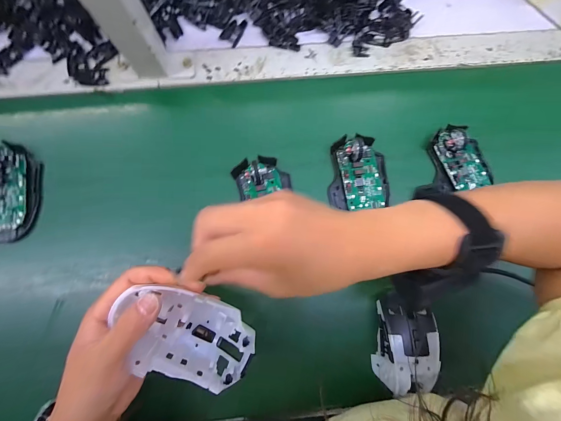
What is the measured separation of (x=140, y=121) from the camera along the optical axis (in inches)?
14.98

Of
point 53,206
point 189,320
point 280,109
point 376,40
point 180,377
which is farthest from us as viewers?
point 280,109

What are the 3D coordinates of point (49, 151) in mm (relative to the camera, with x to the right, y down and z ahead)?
(-281, -72, 306)

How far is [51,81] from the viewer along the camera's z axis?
32.6cm

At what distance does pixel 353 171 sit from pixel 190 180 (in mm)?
335

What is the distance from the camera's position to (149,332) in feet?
0.705

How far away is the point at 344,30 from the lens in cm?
34.4

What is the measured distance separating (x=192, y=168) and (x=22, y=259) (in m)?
0.278

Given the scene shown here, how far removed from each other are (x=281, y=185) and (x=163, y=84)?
207 mm

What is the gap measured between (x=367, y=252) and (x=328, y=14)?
1.126ft

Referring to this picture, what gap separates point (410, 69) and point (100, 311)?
44.5cm

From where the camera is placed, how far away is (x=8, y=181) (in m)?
0.291

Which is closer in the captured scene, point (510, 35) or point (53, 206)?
point (53, 206)

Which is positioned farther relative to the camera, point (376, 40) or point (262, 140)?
point (262, 140)

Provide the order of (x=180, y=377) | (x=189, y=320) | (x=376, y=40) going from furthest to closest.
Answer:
(x=376, y=40) → (x=189, y=320) → (x=180, y=377)

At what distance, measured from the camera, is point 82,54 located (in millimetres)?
328

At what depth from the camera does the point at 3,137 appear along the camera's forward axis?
300mm

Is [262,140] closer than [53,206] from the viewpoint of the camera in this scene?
No

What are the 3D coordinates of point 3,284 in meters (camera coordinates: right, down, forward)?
(-0.320, 0.085, 0.289)

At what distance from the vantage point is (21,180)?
294 mm

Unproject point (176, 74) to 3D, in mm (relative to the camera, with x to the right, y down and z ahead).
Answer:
(-138, -180, 332)

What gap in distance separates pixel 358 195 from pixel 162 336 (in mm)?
251

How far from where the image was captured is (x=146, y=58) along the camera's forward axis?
291 mm
